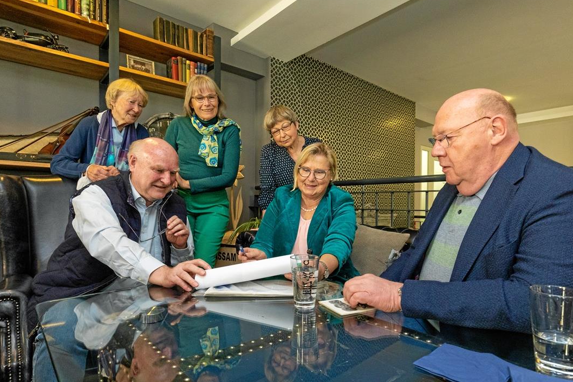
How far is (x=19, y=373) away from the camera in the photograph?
4.19 feet

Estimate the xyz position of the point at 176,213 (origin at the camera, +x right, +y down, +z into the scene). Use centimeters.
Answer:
(-53, 11, 158)

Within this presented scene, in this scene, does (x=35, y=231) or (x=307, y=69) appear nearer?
(x=35, y=231)

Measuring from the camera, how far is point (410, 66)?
5397 mm

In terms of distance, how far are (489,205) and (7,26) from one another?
11.4 ft

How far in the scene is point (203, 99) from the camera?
6.78ft

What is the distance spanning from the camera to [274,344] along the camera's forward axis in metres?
0.69

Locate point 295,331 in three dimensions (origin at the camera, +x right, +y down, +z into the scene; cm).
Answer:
(2, 32, 76)

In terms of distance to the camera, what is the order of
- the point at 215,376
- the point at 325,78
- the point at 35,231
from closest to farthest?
the point at 215,376
the point at 35,231
the point at 325,78

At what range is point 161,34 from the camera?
3162 mm

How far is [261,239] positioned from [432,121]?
7600mm

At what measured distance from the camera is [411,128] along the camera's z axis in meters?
7.41

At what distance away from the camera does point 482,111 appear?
0.99m

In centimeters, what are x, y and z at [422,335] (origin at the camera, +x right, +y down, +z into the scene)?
(30, 32, 74)

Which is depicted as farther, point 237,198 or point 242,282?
point 237,198

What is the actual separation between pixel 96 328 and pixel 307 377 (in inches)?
23.6

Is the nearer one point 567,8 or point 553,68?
point 567,8

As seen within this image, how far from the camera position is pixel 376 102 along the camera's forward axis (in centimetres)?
634

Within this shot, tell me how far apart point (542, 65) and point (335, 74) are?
10.9ft

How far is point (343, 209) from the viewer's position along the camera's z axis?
163cm

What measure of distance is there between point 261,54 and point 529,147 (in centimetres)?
379

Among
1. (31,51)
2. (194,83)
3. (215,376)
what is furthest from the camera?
(31,51)

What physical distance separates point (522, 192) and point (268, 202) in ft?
5.63
